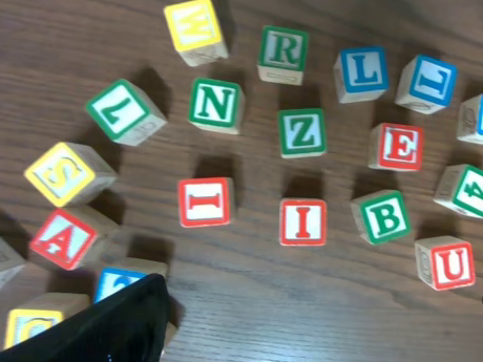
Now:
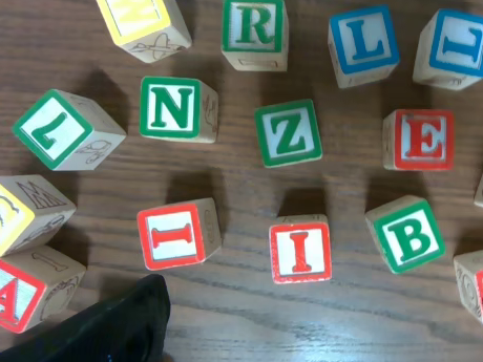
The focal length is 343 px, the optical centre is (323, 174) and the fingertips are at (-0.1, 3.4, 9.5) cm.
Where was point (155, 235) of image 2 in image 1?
[191, 199]
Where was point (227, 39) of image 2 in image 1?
[263, 57]
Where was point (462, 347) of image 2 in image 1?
[417, 312]
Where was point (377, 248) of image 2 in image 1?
[358, 227]
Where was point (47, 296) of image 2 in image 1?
[94, 243]
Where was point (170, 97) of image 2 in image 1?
[215, 95]
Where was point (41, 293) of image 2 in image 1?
[92, 238]
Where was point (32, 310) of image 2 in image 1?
[82, 251]
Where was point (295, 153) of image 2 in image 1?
[306, 147]
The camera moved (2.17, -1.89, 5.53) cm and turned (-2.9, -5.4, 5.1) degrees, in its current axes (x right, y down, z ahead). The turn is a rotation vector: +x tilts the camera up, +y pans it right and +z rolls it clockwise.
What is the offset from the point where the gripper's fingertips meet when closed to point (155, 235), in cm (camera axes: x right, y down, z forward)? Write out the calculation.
Same point in image 1: (191, 199)
Lens distortion: small
Without the rotation = (191, 199) rotated by (2.9, 5.4, -5.1) degrees = (229, 191)
Shift in x = 229 − 155 = 74 px
Pixels from centre = 229 − 323 = -94 px
Depth = (focal length × move right − pixels from centre × move ahead) / shift = (343 × 2.17 − (-94) × 5.53) / 74 = (744.31 − (-519.82)) / 74 = 1264.13 / 74 = 17.1 cm
Right of the camera = (x − centre x) × depth / focal length = (155 − 323) × 17.1 / 343 = -8.4 cm
Down from the camera = (y − centre y) × depth / focal length = (235 − 174) × 17.1 / 343 = 3.0 cm
Offset = (right, down, depth) − fingertips = (-8.4, 3.0, 17.1) − (-0.1, 3.4, 9.5) = (-8.3, -0.4, 7.6) cm
Between the fingers? no
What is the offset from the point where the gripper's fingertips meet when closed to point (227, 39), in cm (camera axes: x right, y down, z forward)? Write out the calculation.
Same point in image 1: (263, 57)
Lens distortion: small
Without the rotation = (263, 57) rotated by (2.9, 5.4, -5.1) degrees = (284, 43)
Shift in x = 284 − 227 = 57 px
Pixels from centre = 284 − 323 = -39 px
Depth = (focal length × move right − pixels from centre × move ahead) / shift = (343 × 2.17 − (-39) × 5.53) / 57 = (744.31 − (-215.67)) / 57 = 959.98 / 57 = 16.8 cm
Right of the camera = (x − centre x) × depth / focal length = (227 − 323) × 16.8 / 343 = -4.7 cm
Down from the camera = (y − centre y) × depth / focal length = (39 − 174) × 16.8 / 343 = -6.6 cm
Offset = (right, down, depth) − fingertips = (-4.7, -6.6, 16.8) − (-0.1, 3.4, 9.5) = (-4.6, -10.0, 7.3) cm
Between the fingers? no
